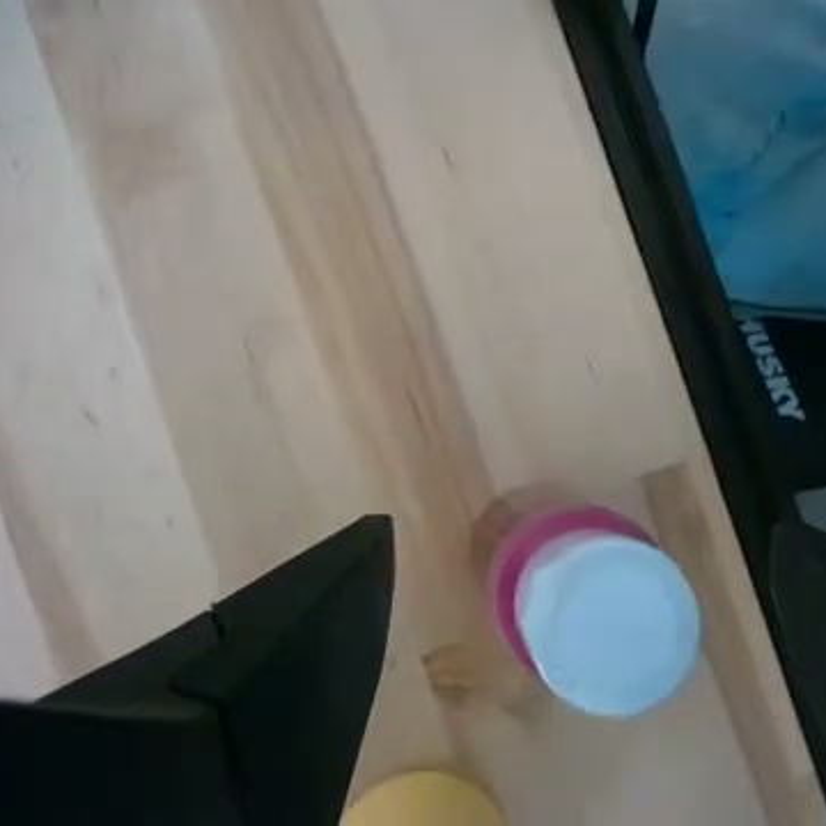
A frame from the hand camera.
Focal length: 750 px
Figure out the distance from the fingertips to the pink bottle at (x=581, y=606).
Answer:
Around 1.0 centimetres.
